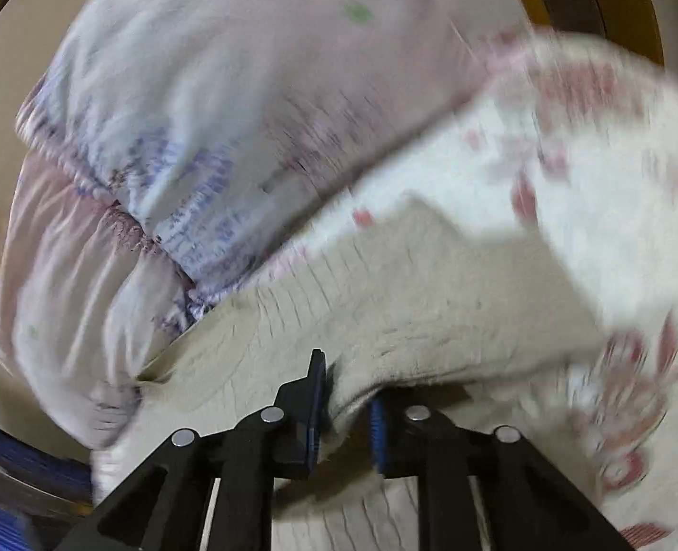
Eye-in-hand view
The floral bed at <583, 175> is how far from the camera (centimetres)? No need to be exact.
Roughly 13 centimetres

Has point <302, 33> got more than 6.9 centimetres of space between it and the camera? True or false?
True

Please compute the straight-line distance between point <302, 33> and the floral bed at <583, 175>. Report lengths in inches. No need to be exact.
Roughly 8 inches

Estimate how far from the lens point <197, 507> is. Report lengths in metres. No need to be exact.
Roughly 0.05 metres

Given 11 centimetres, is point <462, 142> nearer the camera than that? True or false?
False

